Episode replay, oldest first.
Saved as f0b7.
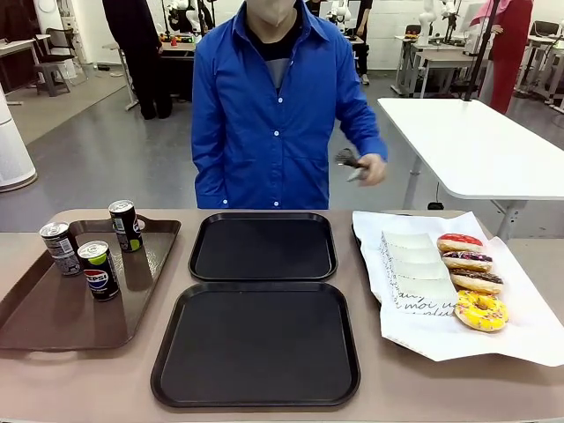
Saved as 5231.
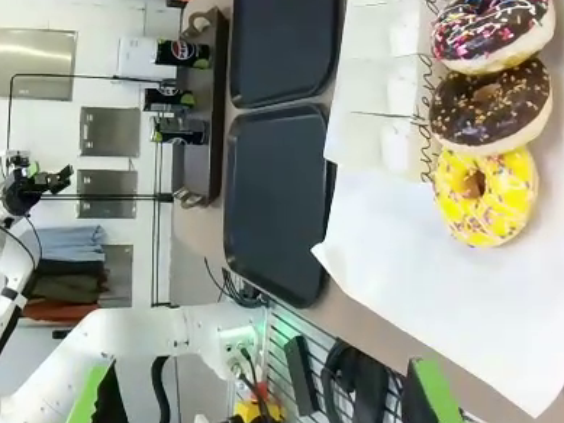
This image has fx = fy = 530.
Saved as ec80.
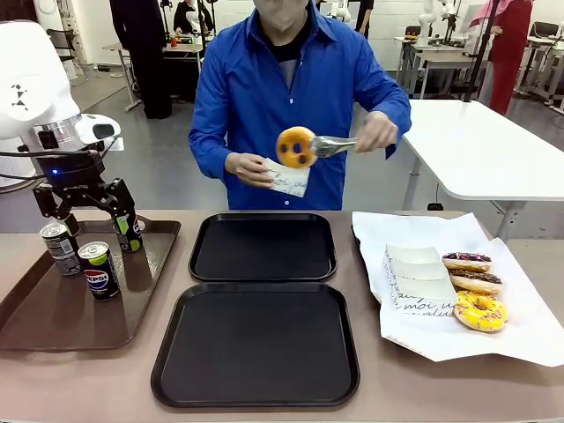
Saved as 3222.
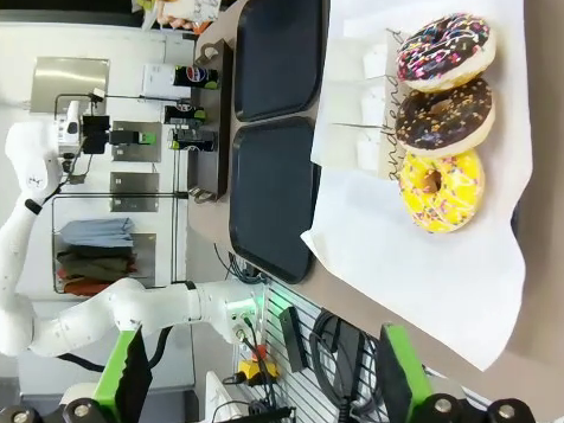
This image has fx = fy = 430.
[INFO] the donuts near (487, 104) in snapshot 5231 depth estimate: 1.1 feet
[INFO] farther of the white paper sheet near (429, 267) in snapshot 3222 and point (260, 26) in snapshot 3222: Point (260, 26) in snapshot 3222
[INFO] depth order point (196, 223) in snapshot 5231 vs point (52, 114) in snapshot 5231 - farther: Point (52, 114) in snapshot 5231
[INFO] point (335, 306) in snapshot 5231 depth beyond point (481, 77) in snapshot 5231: 0.9 feet
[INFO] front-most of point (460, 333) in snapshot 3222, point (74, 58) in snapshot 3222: Point (460, 333) in snapshot 3222
